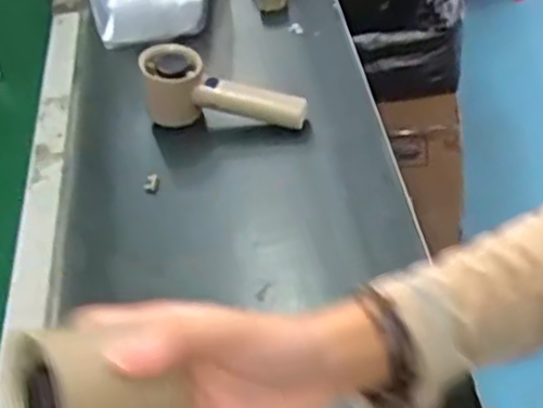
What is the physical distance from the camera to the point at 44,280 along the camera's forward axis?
2.026 feet

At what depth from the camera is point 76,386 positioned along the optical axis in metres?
0.282

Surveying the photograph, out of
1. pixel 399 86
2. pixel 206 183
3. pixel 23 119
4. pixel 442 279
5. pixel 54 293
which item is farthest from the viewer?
pixel 399 86

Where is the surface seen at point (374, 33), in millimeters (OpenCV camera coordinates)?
(150, -240, 1056)

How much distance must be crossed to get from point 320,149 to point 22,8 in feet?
1.914

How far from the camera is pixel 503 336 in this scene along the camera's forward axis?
0.397m

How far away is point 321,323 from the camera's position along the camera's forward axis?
0.339 m

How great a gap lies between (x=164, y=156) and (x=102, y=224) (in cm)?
10.8

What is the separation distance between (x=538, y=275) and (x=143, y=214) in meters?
0.362

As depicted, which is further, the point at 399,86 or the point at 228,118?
the point at 399,86

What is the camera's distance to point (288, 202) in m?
0.634

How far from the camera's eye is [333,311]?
0.351 meters

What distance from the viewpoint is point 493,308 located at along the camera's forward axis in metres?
0.387

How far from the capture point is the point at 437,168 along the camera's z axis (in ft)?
3.971

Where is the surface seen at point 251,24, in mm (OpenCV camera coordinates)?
(-19, -201, 862)

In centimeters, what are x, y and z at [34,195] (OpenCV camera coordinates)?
(-20.9, -0.4, 66.9)

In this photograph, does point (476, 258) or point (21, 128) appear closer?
point (476, 258)

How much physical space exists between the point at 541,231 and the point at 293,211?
0.250 meters

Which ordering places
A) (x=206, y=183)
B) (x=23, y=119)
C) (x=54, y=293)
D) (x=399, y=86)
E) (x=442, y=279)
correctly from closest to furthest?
1. (x=442, y=279)
2. (x=54, y=293)
3. (x=206, y=183)
4. (x=23, y=119)
5. (x=399, y=86)

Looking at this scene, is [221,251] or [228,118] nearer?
[221,251]

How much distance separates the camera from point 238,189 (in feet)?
2.150

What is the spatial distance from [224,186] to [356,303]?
12.55 inches

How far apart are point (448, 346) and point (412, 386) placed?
1.17 inches
